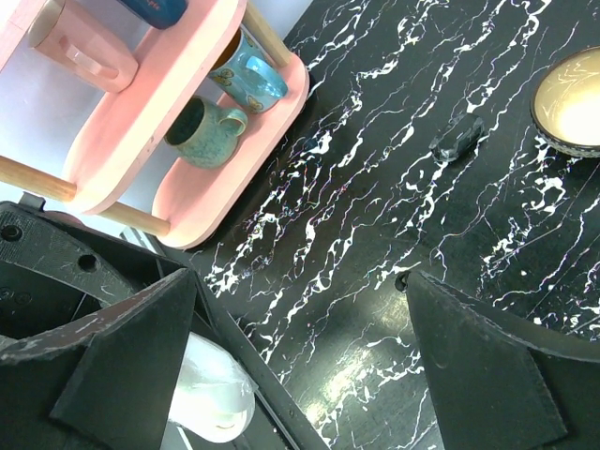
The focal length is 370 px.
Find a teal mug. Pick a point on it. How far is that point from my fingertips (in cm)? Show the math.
Where the fingertips would meet: at (299, 276), depth ≈ 14.9 cm
Teal mug: at (204, 131), depth ≈ 54.9 cm
Ahead = object depth − fingertip depth = 54.9 − 14.9 = 40.0 cm
Right of the fingertips ≈ -14.6 cm
Down from the fingertips ≈ -16.5 cm
Straight-line distance = √(ahead² + right² + down²) = √(40.0² + (-14.6)² + (-16.5)²) = 45.7 cm
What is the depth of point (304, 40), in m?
0.660
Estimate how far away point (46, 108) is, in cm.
55.7
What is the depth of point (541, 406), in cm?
6.4
